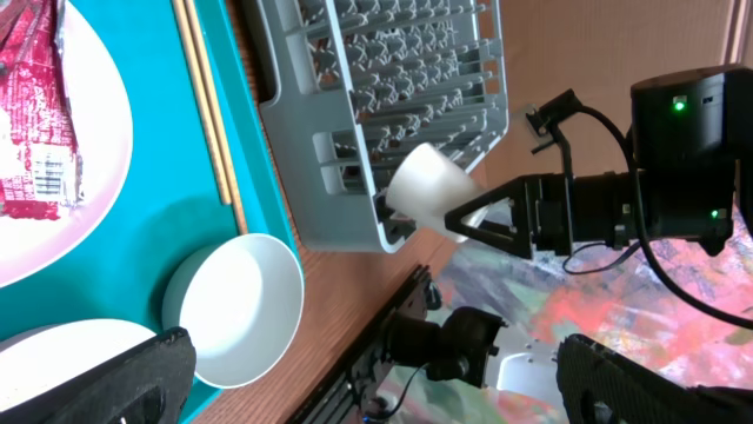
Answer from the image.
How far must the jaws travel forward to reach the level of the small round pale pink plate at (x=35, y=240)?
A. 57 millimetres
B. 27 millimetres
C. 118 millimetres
C
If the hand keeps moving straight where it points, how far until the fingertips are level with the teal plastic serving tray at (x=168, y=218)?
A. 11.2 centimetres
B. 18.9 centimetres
B
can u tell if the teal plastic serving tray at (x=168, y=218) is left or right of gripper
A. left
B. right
A
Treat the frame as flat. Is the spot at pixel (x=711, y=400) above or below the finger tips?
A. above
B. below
B
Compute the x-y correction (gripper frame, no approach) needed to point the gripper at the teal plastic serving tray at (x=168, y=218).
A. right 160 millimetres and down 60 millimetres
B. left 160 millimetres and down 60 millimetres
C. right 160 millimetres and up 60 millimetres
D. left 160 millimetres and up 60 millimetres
B
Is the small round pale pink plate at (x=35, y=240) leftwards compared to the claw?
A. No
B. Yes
B
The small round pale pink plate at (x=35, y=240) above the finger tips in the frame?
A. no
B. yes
B
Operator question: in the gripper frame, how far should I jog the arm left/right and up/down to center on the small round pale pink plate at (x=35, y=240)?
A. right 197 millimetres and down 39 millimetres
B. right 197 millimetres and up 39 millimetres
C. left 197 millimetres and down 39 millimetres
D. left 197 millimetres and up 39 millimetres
C
